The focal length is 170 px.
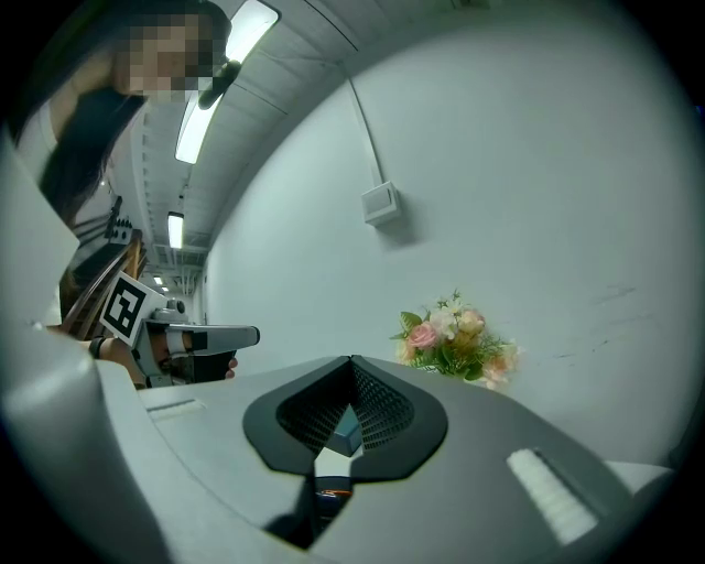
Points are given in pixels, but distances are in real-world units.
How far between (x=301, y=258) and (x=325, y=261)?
13.9 centimetres

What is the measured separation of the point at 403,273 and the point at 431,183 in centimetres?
22.0

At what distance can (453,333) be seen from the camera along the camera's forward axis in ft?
0.654

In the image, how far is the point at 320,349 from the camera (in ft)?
1.712

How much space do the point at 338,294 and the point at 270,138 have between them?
1489 mm

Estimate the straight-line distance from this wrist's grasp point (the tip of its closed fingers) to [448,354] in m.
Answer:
0.173

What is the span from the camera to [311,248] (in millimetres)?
577

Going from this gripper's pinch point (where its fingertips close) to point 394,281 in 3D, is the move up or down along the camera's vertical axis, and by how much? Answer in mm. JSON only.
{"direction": "up", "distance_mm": 44}

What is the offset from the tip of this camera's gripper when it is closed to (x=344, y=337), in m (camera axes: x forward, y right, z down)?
(0.354, -0.020, 0.120)

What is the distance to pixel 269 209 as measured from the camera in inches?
33.34

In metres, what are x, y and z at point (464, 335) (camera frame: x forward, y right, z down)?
(0.198, 0.153, 0.080)

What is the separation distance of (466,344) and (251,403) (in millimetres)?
247

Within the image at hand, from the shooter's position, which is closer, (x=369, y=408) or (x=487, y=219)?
(x=369, y=408)

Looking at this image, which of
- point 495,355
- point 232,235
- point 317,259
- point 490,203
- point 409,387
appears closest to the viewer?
point 409,387

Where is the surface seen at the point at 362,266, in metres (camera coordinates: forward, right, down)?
(0.437, 0.025, -0.031)

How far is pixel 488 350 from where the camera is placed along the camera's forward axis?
0.179 metres

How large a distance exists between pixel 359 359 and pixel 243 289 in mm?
1210

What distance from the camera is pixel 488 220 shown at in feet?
0.853

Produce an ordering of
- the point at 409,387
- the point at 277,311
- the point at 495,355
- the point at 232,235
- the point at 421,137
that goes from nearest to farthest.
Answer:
the point at 409,387 < the point at 495,355 < the point at 421,137 < the point at 277,311 < the point at 232,235

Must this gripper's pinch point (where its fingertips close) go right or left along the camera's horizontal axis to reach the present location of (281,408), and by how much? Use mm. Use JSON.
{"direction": "left", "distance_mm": 22}

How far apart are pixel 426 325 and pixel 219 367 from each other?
275 millimetres

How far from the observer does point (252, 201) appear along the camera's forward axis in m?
1.069

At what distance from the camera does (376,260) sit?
413 mm

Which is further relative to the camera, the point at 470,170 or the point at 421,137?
the point at 421,137

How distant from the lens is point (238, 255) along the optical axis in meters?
1.168

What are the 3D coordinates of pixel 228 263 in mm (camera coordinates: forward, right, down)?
(1390, -1213, -133)

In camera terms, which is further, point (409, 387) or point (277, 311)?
point (277, 311)
